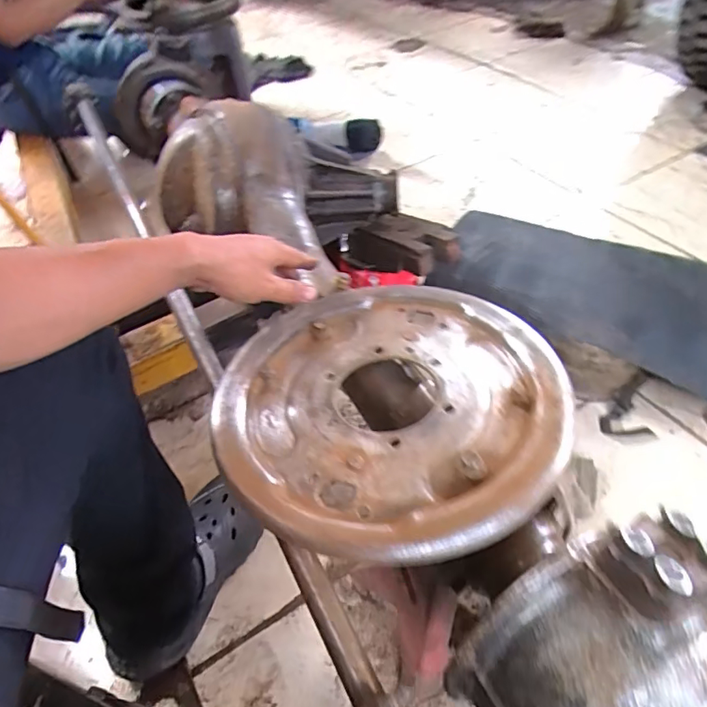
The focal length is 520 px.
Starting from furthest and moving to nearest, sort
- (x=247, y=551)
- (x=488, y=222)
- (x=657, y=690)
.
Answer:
(x=488, y=222) → (x=247, y=551) → (x=657, y=690)

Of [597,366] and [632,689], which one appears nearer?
[632,689]

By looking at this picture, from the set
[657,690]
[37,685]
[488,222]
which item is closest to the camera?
[657,690]

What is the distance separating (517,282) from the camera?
0.878 meters

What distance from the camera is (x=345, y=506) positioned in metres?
0.377

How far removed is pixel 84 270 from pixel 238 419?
16.4 centimetres

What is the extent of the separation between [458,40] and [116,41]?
3.669ft

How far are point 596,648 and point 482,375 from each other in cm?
23.5

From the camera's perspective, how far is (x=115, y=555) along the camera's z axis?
1.762 ft

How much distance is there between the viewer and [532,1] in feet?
6.945

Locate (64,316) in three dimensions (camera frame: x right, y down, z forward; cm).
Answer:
(-21.1, -2.7, 37.7)

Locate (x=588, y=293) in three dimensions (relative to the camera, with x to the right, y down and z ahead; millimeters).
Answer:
(383, -98, 843)

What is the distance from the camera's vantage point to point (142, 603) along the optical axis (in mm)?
568

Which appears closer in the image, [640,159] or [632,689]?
[632,689]

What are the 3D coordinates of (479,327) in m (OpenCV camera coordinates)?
(0.125, -0.026, 0.512)

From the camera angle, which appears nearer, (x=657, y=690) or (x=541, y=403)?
(x=657, y=690)

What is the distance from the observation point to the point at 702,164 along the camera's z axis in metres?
1.310

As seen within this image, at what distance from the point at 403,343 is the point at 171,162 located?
16.94 inches

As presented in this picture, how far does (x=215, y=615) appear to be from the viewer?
67.7cm

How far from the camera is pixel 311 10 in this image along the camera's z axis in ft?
6.403

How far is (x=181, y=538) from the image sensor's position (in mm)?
590

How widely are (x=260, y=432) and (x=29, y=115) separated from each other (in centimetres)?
111.9

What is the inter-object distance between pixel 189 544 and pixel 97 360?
267mm
